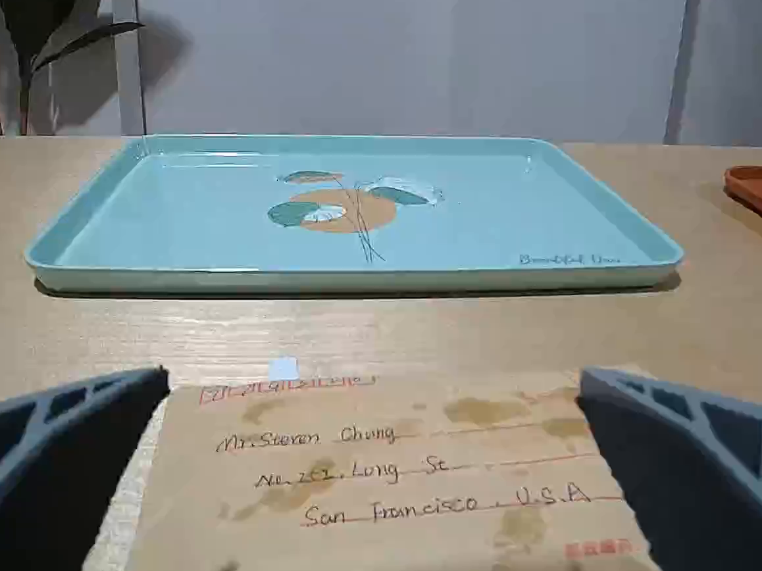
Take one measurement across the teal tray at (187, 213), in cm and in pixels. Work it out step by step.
Actual span ≈ 34.4 cm
Edges: (59, 214), (639, 214)
Apparent span = 639 - 59 = 580 px
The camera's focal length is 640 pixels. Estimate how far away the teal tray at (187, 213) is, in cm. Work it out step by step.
Depth = focal length × actual span / apparent span = 640 × 34.4 / 580 = 38.0 cm
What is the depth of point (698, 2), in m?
1.662
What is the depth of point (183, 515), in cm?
16.8
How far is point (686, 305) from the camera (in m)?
0.314
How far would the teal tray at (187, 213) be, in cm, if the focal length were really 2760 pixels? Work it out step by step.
Depth = focal length × actual span / apparent span = 2760 × 34.4 / 580 = 163.7 cm
